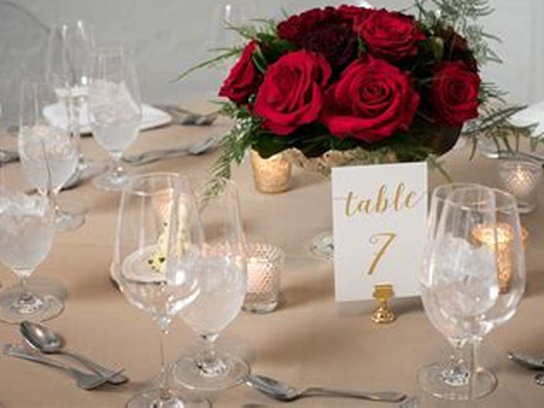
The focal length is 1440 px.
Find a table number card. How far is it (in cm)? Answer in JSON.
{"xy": [379, 229], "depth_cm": 150.7}
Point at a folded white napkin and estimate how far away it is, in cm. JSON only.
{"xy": [147, 118], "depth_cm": 212.0}
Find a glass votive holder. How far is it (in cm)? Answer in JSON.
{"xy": [263, 277], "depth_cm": 149.9}
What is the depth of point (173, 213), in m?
1.315
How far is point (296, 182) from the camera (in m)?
1.861
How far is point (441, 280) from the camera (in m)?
1.312
